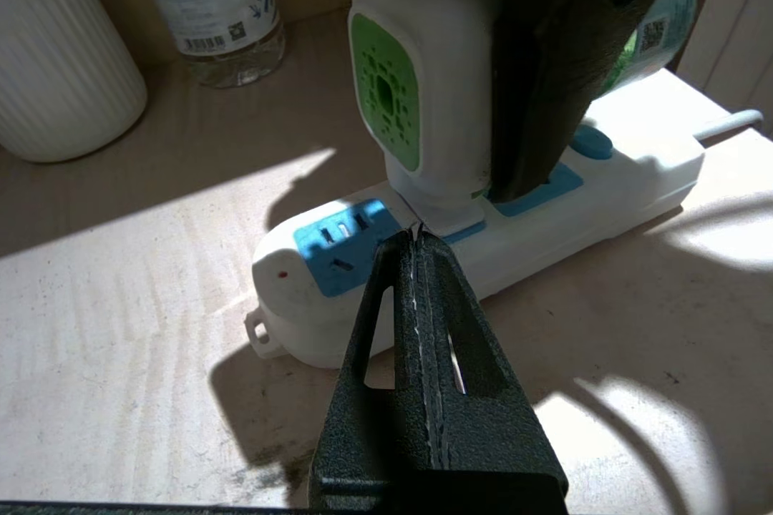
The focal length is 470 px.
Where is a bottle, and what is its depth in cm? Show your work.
Location: (226, 31)
Edge pixels: (176, 43), (284, 43)
Span in pixels = 284 - 176 = 108 px
Physical span ~ 6.7 cm
Distance = focal length * physical span / span in pixels = 470 * 6.7 / 108 = 29.2 cm
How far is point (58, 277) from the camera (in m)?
0.222
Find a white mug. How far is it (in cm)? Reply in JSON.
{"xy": [29, 59], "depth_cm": 24.1}
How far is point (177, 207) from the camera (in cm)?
24.2
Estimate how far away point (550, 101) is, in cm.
9.7
